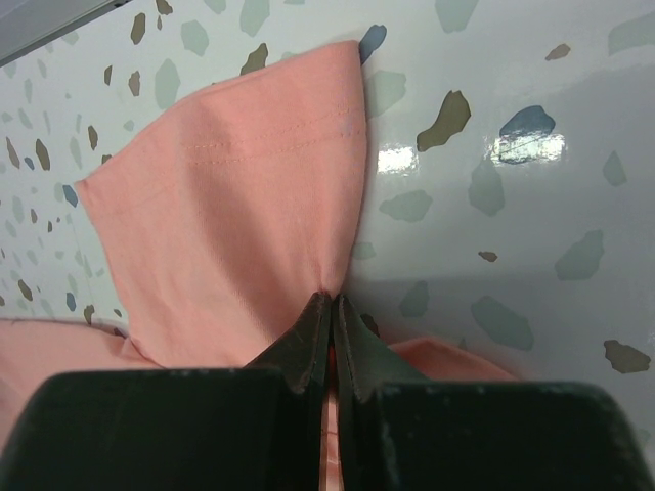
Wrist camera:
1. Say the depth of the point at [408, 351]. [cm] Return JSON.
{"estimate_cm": 13.8}
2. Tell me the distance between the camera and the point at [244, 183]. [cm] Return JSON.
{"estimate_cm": 15.8}
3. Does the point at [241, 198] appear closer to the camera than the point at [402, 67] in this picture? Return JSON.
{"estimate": false}
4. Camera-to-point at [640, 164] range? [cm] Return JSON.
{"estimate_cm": 9.5}
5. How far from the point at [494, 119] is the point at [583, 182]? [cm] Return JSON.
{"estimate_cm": 2.8}
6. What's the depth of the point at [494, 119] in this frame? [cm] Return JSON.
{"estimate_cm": 10.9}
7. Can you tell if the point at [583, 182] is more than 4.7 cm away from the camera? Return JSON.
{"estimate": true}
